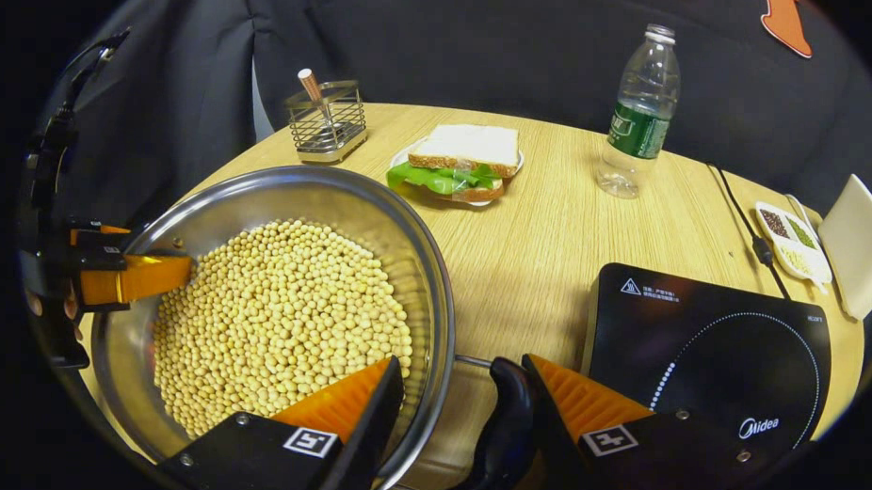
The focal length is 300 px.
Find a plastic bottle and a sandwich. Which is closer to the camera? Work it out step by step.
Plastic bottle: at (648, 95), depth ≈ 22.4 cm
Sandwich: at (460, 165), depth ≈ 28.3 cm
Comparison: 22.4 < 28.3
Closer to the camera: plastic bottle
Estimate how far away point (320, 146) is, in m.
0.357
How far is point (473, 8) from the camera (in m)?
0.390
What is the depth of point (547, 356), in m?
0.182
